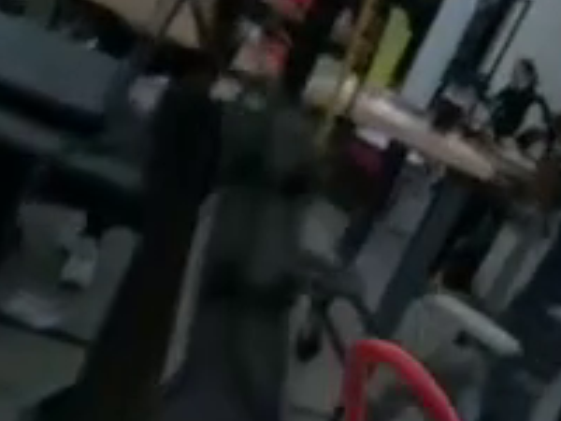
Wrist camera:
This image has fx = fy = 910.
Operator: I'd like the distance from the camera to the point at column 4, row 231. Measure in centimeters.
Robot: 97.3 cm
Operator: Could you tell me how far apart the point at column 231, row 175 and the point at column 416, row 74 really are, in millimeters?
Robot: 2944 mm
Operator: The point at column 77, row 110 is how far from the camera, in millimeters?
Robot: 1014 mm
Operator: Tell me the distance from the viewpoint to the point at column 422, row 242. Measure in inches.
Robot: 121.5 in
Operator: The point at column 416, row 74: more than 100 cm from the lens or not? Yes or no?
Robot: Yes
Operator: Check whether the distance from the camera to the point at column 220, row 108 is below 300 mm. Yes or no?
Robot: No
